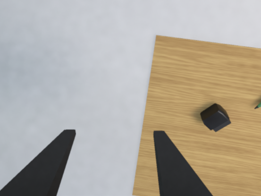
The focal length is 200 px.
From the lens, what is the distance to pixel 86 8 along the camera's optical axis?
20.5 centimetres

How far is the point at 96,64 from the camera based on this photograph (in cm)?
23.9

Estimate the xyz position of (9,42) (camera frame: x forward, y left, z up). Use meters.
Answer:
(0.237, 0.143, 0.066)

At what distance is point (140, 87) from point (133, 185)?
20.2 centimetres

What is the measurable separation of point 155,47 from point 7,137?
28.0 centimetres

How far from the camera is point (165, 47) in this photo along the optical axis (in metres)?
0.214

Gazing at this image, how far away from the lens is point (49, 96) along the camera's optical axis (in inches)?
10.81

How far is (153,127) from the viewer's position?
0.280 metres

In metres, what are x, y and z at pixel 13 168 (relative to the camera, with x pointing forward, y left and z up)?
(0.376, 0.211, -0.127)

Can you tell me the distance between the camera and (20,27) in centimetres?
22.5

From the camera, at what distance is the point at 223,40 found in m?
0.204

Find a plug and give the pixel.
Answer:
(215, 118)

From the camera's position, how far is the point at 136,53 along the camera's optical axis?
22.4 cm

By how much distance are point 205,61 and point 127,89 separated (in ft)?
0.325
